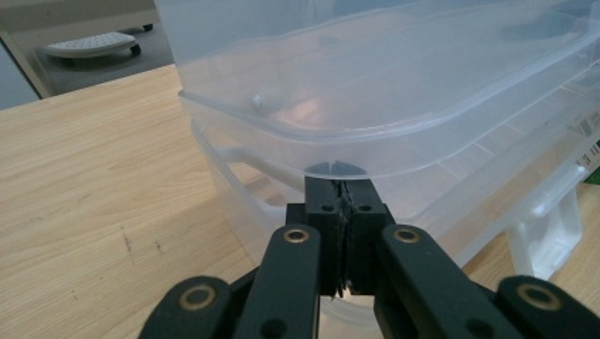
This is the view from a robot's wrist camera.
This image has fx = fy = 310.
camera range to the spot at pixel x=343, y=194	9.3 centimeters
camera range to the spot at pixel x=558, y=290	5.6 centimeters
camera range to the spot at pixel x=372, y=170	10.6 centimeters
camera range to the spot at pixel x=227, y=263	24.8 centimeters
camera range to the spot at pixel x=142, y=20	125.4 centimeters
